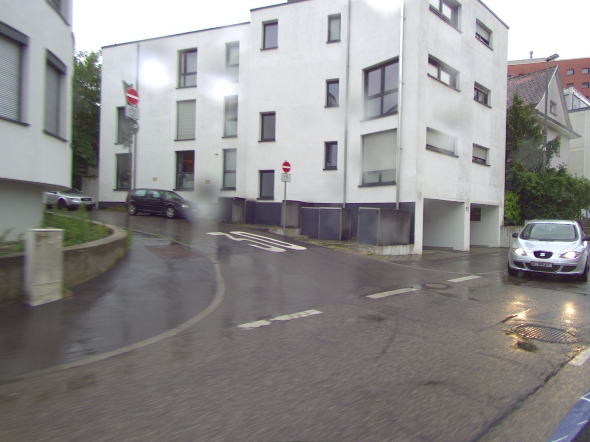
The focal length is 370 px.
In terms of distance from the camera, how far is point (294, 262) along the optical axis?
9.57m

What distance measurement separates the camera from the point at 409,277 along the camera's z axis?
9043 millimetres

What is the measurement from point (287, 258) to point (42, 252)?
5.82 metres

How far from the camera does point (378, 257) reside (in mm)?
11596

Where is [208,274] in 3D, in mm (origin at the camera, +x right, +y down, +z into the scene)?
(-1786, 1060, 7578)

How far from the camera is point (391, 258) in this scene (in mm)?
11891

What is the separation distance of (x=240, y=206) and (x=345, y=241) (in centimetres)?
618

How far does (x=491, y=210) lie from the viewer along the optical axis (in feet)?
63.6

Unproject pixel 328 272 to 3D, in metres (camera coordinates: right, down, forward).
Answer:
(0.80, 1.19, 8.86)

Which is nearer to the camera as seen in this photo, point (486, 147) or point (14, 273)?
point (14, 273)

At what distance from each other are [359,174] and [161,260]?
33.9 feet

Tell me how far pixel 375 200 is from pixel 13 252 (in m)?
12.5

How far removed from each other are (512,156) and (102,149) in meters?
25.2

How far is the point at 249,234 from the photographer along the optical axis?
1377cm

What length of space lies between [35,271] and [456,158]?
15319mm

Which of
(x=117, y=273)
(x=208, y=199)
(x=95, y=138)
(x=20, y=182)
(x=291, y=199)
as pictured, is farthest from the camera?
(x=95, y=138)

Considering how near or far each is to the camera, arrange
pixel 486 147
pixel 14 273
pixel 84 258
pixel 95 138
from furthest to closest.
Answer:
1. pixel 95 138
2. pixel 486 147
3. pixel 84 258
4. pixel 14 273

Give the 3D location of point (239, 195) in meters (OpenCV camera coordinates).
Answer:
(-3.01, -1.31, 19.83)

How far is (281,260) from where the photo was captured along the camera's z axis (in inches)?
376

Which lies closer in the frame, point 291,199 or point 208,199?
point 291,199

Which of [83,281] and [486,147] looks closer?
[83,281]

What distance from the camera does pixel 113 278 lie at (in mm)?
6821

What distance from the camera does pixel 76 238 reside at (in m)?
6.96
